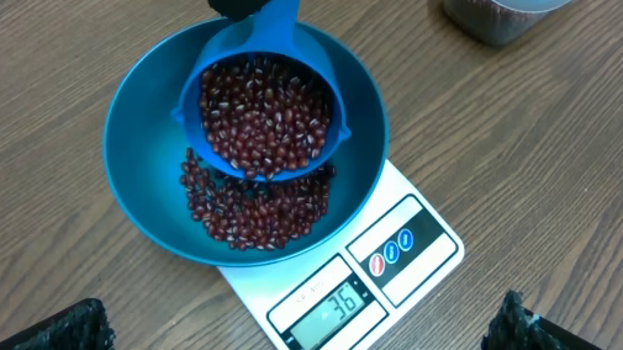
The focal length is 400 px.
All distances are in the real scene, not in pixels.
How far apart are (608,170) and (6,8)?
587 millimetres

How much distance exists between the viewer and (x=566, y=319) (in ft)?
0.961

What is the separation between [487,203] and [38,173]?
14.67 inches

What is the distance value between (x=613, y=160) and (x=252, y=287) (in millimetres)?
322

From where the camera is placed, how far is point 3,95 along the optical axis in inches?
14.13

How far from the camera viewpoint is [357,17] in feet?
1.319

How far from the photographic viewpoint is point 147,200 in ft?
0.813

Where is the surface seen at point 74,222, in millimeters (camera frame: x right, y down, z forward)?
(-188, 38, 313)

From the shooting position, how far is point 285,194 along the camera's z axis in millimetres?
269

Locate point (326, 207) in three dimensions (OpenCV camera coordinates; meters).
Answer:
(0.010, 0.022, 0.272)

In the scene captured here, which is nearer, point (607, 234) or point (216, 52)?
point (216, 52)

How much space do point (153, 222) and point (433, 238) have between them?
7.68 inches

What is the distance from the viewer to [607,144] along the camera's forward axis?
0.351 meters

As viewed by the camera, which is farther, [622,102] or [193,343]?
[622,102]

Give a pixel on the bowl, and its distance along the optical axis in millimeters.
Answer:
(138, 169), 254 millimeters

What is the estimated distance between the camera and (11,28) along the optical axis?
1.275ft

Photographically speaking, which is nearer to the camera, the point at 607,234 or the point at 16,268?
the point at 16,268

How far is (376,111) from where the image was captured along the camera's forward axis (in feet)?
0.808
